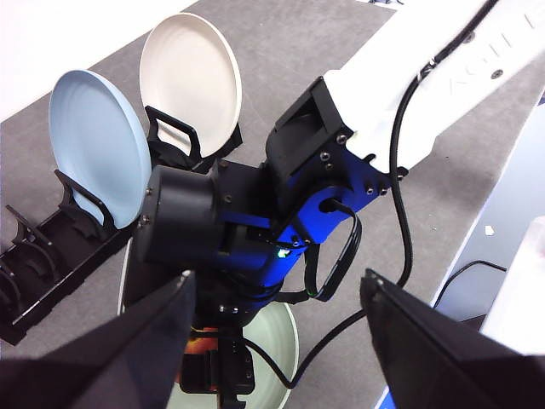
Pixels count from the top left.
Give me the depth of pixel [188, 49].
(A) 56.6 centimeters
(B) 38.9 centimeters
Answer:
A
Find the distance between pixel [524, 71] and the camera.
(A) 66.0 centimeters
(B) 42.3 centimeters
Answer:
A
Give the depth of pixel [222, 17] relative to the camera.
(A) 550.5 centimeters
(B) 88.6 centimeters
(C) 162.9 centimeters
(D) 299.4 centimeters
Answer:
B
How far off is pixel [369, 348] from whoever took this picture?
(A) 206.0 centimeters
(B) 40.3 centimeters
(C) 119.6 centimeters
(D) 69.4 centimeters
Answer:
B
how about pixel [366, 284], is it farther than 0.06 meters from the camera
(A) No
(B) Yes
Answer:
B
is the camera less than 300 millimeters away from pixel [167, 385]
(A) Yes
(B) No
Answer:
A
